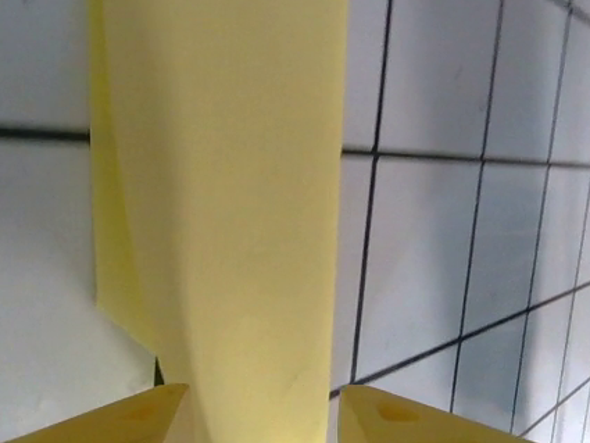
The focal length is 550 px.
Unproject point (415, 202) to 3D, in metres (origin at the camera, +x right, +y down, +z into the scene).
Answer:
(0.055, -0.009, 0.256)

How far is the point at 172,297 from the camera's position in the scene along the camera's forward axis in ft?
0.52

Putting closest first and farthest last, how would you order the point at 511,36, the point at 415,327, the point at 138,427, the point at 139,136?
the point at 138,427 < the point at 139,136 < the point at 415,327 < the point at 511,36

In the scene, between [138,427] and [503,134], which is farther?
[503,134]

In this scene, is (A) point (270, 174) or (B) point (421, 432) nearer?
(B) point (421, 432)

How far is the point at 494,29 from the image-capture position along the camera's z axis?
287 millimetres

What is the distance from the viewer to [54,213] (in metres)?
0.13

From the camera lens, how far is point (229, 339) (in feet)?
0.58

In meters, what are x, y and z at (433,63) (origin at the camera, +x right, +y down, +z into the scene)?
(0.062, -0.071, 0.248)

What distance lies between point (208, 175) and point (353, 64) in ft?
0.26

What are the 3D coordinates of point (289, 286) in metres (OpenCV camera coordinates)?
(-0.002, 0.023, 0.196)

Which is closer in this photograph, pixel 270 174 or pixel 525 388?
pixel 270 174

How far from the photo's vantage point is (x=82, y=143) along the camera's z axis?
13.4 cm

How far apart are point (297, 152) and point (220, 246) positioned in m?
0.05

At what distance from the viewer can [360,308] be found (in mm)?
236

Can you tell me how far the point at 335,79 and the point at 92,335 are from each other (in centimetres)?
12.1

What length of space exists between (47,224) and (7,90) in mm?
33

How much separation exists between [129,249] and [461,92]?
0.624 ft

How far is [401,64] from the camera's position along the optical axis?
0.23 meters

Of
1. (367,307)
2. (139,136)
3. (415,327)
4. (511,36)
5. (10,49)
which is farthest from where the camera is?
(511,36)

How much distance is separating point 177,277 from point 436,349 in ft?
0.59

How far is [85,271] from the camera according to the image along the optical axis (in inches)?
5.51

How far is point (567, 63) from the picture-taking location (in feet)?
1.22
